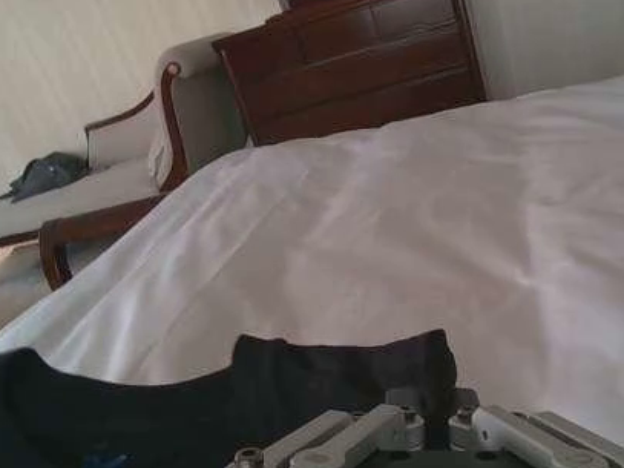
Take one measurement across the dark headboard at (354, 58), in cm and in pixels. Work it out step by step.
True span ≈ 112.3 cm
Opposite edges: (235, 88), (469, 31)
Span in pixels = √((469 - 235)² + (88 - 31)²) = 241 px
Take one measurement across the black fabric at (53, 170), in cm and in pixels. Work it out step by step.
True span ≈ 44.8 cm
Opposite edges: (9, 185), (85, 160)
Span in pixels = √((85 - 9)² + (185 - 160)²) = 80 px
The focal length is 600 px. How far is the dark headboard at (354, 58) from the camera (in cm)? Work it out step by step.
Distance = focal length × true span / span in pixels = 600 × 112.3 / 241 = 279.6 cm
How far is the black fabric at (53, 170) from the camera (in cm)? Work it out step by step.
Distance = focal length × true span / span in pixels = 600 × 44.8 / 80 = 336.0 cm
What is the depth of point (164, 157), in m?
2.78
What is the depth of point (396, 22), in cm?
259.1
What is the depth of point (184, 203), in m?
1.14
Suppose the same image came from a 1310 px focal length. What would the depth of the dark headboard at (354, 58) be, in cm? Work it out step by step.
Distance = focal length × true span / span in pixels = 1310 × 112.3 / 241 = 610.4 cm
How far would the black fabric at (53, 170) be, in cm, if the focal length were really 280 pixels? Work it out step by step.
Distance = focal length × true span / span in pixels = 280 × 44.8 / 80 = 156.8 cm
